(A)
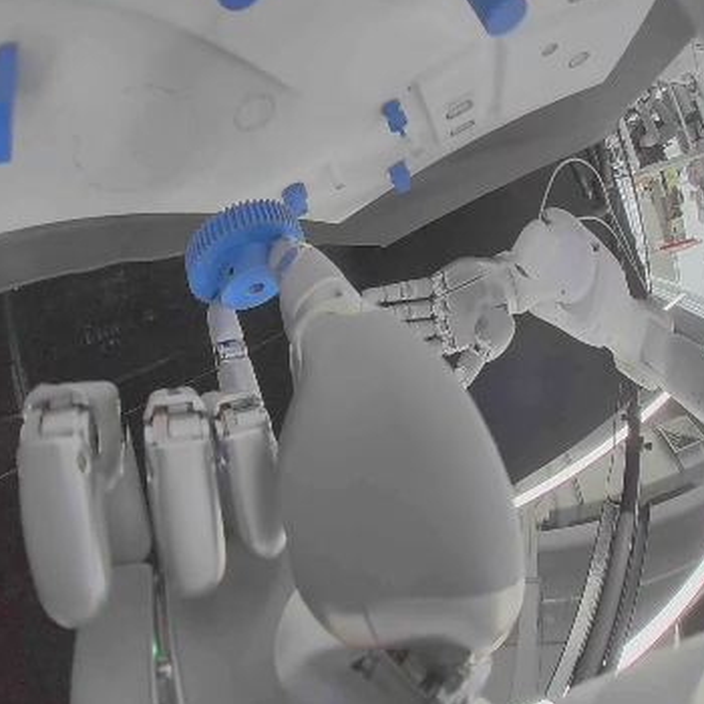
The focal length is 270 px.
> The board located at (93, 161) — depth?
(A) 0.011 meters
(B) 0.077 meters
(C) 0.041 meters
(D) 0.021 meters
(B)
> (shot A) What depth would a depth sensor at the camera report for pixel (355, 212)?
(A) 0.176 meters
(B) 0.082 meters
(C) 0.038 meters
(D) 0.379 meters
(D)
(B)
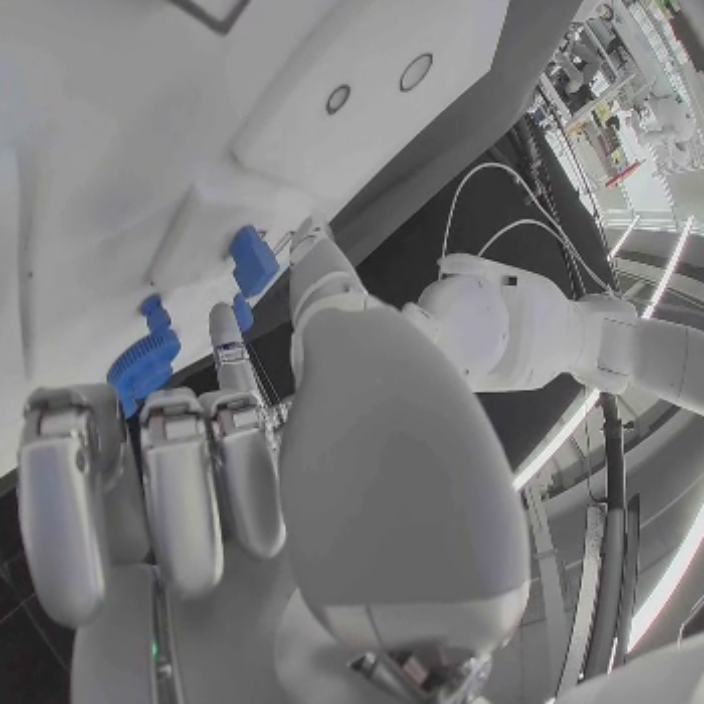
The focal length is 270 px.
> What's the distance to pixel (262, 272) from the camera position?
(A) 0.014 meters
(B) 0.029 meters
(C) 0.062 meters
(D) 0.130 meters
(D)
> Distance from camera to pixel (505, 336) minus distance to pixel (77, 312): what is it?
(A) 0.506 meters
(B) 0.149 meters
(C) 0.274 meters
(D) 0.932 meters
(B)
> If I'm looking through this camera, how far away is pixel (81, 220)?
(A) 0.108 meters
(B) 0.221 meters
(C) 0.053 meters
(C)
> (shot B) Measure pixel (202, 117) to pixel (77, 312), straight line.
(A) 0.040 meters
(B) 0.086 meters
(B)
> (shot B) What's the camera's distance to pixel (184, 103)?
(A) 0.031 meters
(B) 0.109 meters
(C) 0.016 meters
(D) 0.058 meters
(D)
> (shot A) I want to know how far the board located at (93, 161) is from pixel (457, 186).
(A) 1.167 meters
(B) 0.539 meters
(B)
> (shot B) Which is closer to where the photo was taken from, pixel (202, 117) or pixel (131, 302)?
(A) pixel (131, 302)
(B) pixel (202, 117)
(B)
